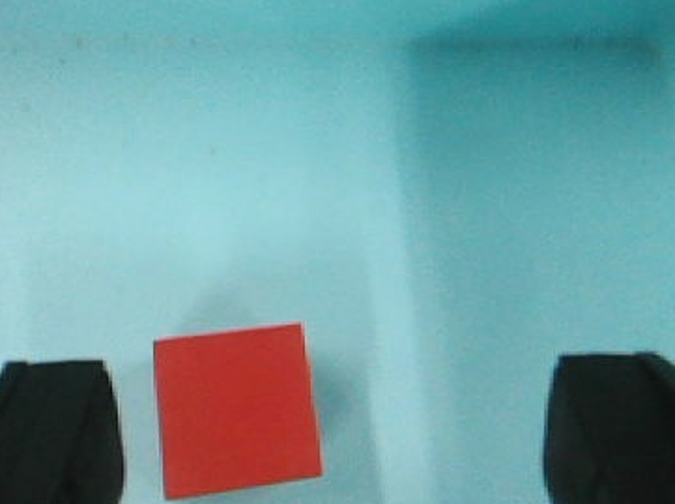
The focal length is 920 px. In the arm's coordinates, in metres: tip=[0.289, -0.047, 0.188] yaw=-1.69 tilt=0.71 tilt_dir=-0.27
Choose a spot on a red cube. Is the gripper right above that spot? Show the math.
Red cube: at (238, 407)
Spot straight below the gripper: (255, 436)
Gap right in the picture: about -0.004 m
Gap up in the picture: about 0.006 m
Picture right, in the arm's axes = (cos(yaw), sin(yaw)) = (cos(-1.69), sin(-1.69)) = (-0.119, -0.993)
Picture up, in the arm's axes = (-sin(yaw), cos(yaw)) = (0.993, -0.119)
Move = gap right * picture right + gap up * picture up = -0.004 * (-0.119, -0.993) + 0.006 * (0.993, -0.119) = (0.006, 0.003) m
New position = tip + move = (0.289, -0.047) + (0.006, 0.003) = (0.295, -0.044) m
Distance to move = sqrt(0.006^2 + 0.003^2) = 0.007 m
Lined up (within 0.02 m)? 0.007 < 0.02, so yes
